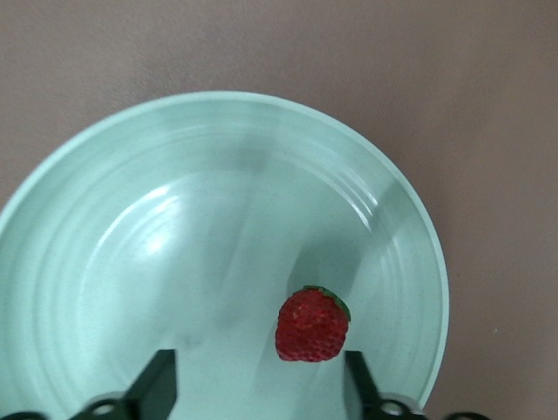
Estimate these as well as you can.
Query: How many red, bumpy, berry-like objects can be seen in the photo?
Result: One
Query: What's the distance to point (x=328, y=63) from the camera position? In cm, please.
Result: about 17.9 cm
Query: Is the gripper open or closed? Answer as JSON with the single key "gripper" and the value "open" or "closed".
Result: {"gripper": "open"}
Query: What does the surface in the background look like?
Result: A plain brown surface
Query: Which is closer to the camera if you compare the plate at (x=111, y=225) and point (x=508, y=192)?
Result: the plate at (x=111, y=225)
